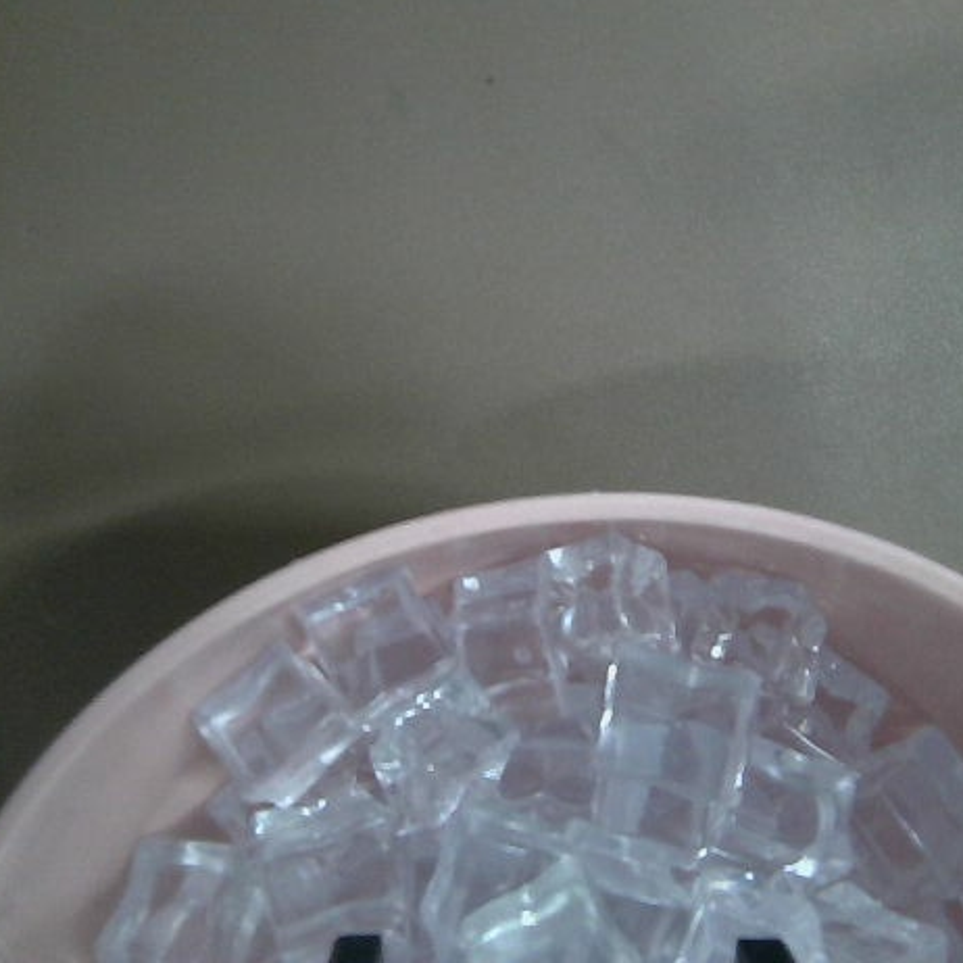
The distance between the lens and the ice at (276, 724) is 7 in.
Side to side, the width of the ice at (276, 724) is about 1 in.
